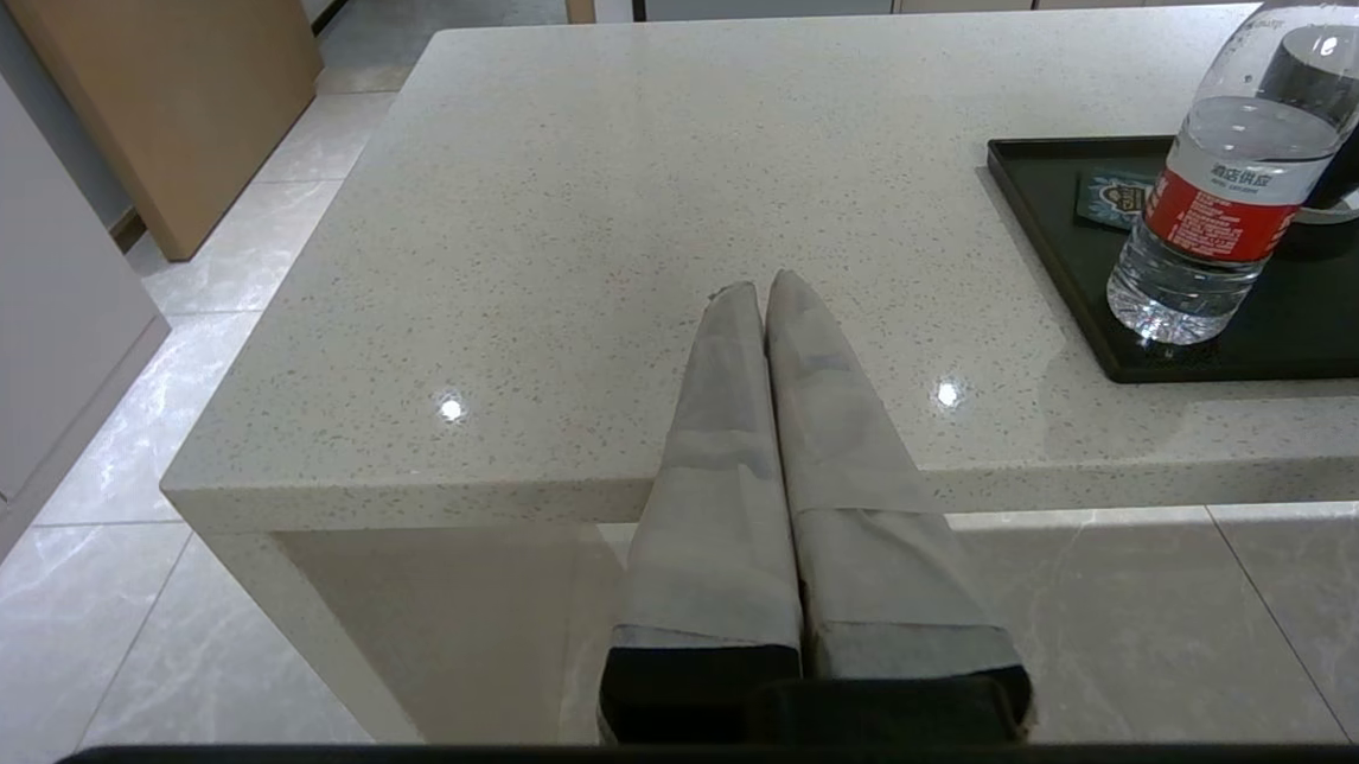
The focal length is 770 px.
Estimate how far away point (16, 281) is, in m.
1.314
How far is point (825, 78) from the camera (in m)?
0.686
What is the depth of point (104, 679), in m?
1.149
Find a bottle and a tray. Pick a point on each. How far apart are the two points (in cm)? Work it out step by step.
Bottle: at (1288, 84), depth ~ 33.1 cm
Tray: at (1340, 319), depth ~ 44.2 cm
Offset in the image plane ~ 15.2 cm
Depth offset = 44.2 - 33.1 = 11.1 cm
Total distance = sqrt(offset in the image plane**2 + depth offset**2) = sqrt(15.2**2 + 11.1**2) = 18.8 cm
